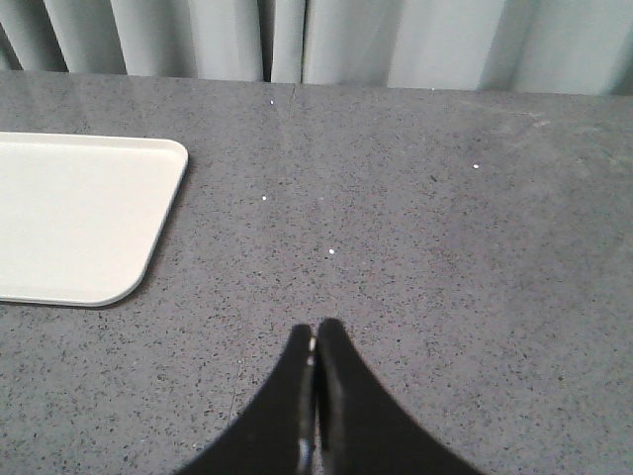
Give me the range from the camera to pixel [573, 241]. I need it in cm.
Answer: 45.6 cm.
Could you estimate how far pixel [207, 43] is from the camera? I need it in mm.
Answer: 637 mm.
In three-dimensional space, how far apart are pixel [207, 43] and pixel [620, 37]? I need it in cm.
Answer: 51.2 cm.
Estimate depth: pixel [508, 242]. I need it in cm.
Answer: 45.4 cm.
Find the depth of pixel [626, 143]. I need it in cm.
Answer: 56.5 cm.
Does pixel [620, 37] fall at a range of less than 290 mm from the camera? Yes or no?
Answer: No.
